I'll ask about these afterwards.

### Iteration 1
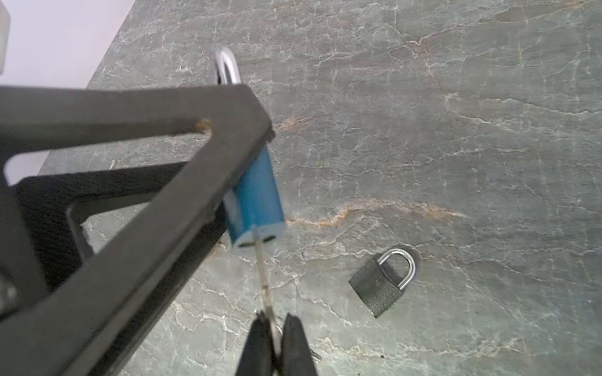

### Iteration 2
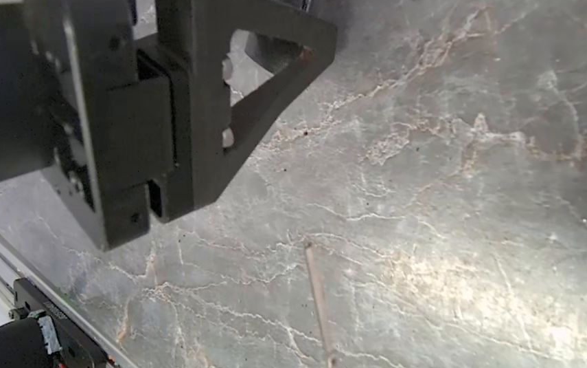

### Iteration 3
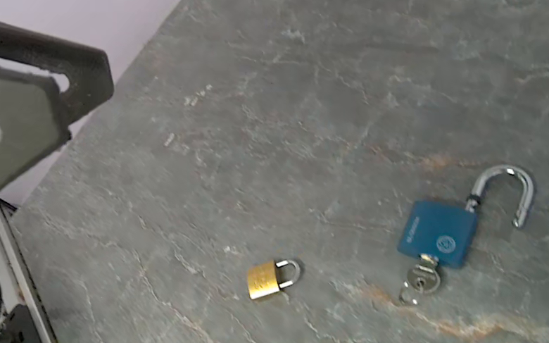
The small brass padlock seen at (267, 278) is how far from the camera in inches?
14.7
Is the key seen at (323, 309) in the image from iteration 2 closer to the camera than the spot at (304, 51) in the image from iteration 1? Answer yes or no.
Yes.
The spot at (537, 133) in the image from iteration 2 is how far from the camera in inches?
5.5
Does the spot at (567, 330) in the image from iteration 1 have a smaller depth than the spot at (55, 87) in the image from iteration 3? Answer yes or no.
No.
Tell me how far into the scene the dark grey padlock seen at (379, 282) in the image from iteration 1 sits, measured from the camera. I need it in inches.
10.9
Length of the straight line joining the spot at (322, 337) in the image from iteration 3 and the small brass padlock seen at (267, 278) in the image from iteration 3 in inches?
2.3
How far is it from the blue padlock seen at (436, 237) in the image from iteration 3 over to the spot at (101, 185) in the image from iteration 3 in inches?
14.6
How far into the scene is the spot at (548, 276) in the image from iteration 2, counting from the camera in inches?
5.6
